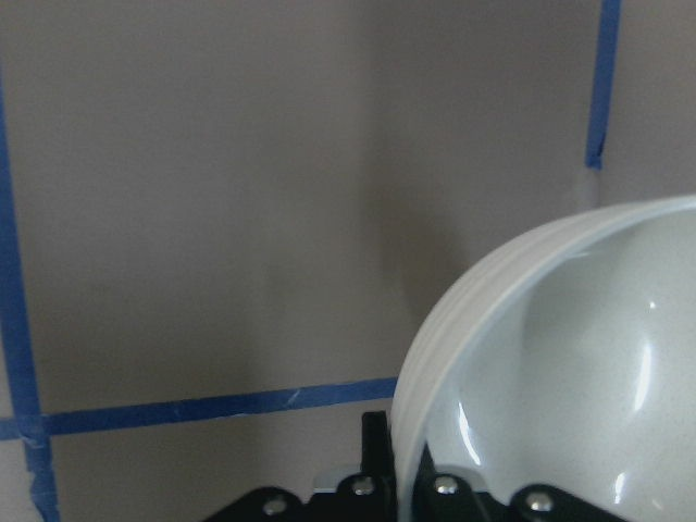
camera-to-point (62,30) distance:
18.5 centimetres
closer: point (71,65) or point (570,127):
point (71,65)
viewer distance to point (519,172):
23.7 centimetres
point (20,332) depth estimate:
21.1 centimetres
depth to point (96,400):
22.4 centimetres
